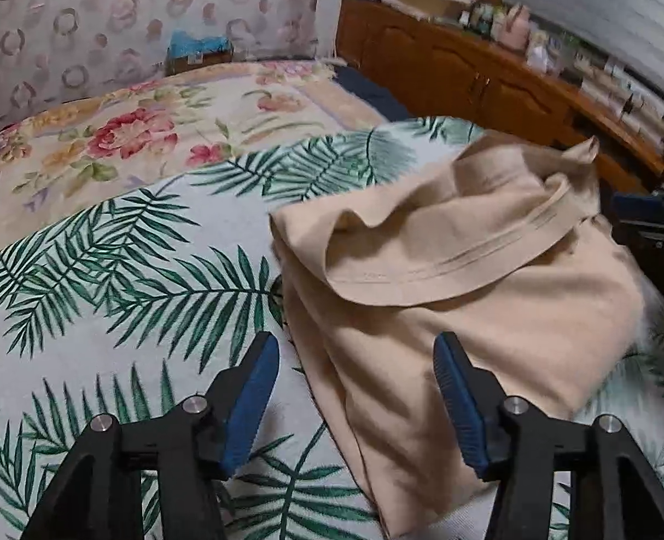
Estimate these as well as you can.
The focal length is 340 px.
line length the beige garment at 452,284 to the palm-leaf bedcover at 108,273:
191 millimetres
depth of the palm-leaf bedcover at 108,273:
172 millimetres
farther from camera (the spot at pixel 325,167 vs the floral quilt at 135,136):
the floral quilt at 135,136
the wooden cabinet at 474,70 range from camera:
1155 millimetres
